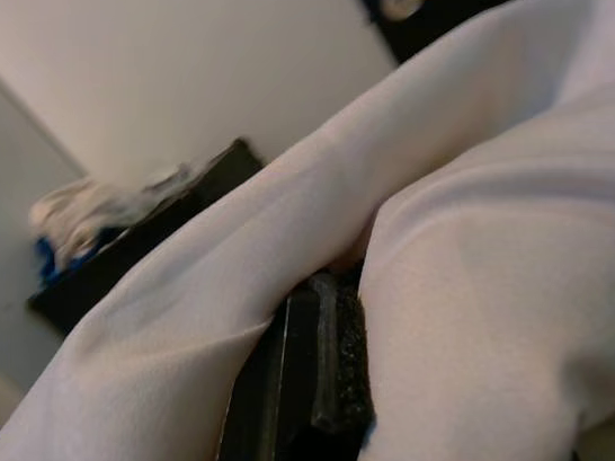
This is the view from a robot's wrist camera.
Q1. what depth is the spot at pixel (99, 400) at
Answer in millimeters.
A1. 64 millimeters, roughly.

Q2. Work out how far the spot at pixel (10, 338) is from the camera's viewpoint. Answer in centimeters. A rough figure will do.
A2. Looks like 87 centimeters.

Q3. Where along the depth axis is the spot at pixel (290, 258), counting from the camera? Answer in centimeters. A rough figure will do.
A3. Roughly 8 centimeters from the viewpoint.

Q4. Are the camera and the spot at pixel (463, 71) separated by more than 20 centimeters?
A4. No

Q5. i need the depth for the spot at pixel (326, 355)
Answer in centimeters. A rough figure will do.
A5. Roughly 6 centimeters.

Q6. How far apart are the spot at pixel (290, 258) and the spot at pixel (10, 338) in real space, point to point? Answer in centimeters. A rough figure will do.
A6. Approximately 99 centimeters.

